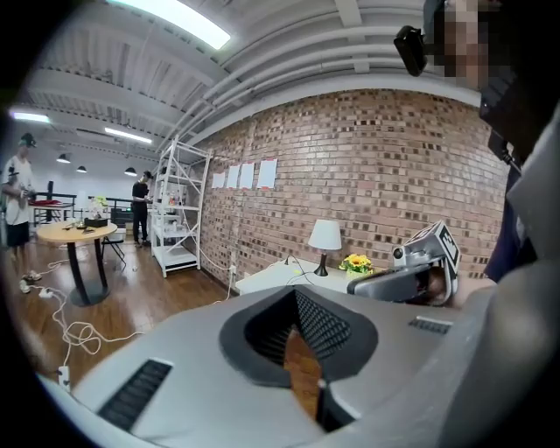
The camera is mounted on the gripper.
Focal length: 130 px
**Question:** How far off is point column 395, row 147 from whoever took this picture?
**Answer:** ~0.74 m

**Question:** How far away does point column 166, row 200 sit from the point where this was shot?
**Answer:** ~1.48 m

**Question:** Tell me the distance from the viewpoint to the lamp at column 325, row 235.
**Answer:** ~0.75 m

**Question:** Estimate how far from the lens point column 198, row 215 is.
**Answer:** ~1.82 m

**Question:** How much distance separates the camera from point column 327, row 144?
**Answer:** ~0.98 m

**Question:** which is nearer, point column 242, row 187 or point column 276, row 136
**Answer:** point column 276, row 136

